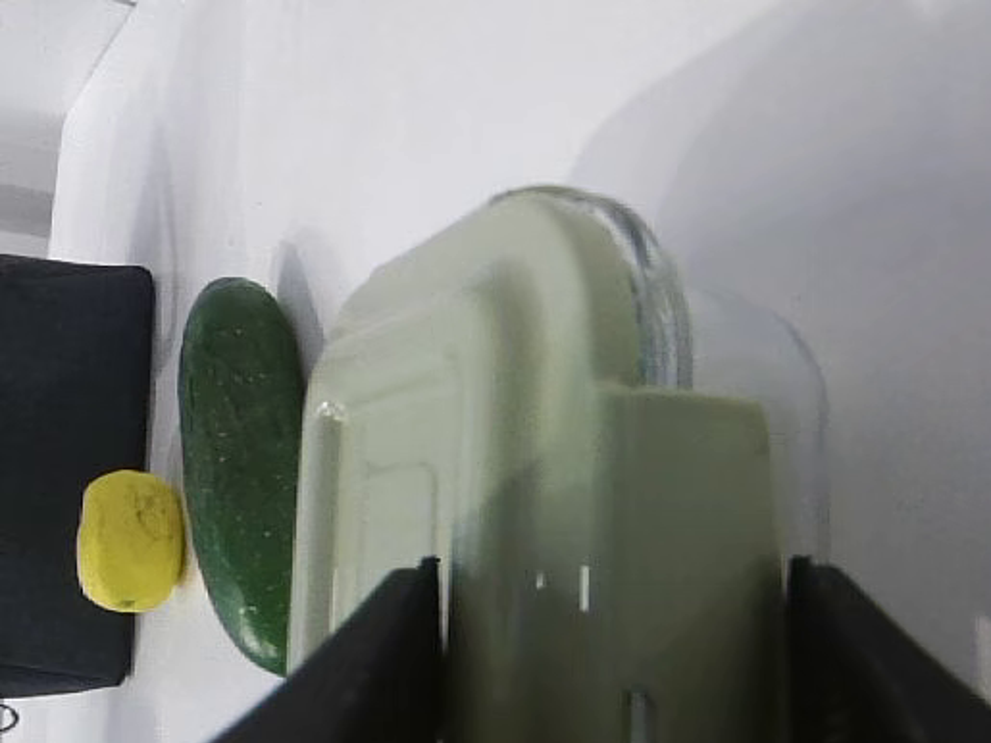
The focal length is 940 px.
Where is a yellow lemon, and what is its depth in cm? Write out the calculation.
Location: (129, 534)
Edge pixels: (130, 472), (130, 611)
Apparent span = 611 - 472 = 139 px
Actual span ~ 6.4 cm
Distance = focal length * actual span / apparent span = 940 * 6.4 / 139 = 43.3 cm
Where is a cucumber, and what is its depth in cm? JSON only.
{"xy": [241, 376], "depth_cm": 32.0}
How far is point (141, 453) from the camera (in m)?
0.52
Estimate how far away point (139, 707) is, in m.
0.49
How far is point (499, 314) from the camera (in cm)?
11.3
